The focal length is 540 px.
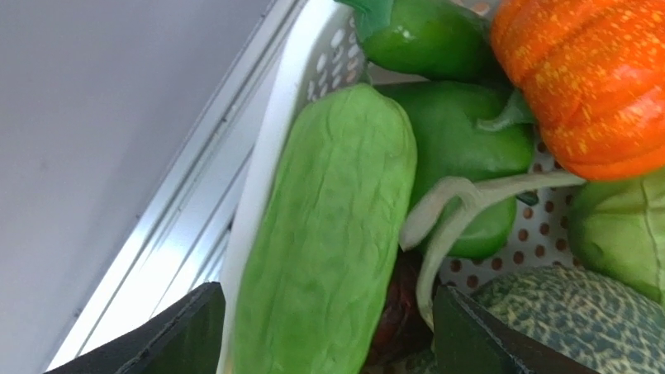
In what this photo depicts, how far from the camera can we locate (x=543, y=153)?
0.692 ft

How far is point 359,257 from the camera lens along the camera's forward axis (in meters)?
0.168

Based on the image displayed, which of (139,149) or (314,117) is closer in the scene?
(314,117)

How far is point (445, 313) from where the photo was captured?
0.132 metres

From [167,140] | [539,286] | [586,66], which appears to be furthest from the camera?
[167,140]

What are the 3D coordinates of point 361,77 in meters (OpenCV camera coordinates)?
(0.012, -0.046, 0.231)

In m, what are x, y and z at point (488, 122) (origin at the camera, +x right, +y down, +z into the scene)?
(0.059, -0.024, 0.205)

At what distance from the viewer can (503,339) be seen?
0.101 metres

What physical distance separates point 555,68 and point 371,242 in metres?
0.079

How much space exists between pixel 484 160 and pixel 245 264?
9.7cm

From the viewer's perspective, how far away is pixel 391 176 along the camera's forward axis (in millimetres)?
177

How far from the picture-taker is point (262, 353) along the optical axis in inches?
6.30

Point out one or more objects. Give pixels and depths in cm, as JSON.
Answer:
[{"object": "melon", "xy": [602, 326], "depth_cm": 17.1}, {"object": "long green vegetable", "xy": [330, 264], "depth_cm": 16.5}, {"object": "orange pumpkin", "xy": [602, 54], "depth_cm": 16.2}]

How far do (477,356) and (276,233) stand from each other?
0.088 meters

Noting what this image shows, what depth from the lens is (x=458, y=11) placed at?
0.699ft

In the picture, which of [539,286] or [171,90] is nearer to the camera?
[539,286]

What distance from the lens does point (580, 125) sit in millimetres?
172

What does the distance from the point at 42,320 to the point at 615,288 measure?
0.812ft
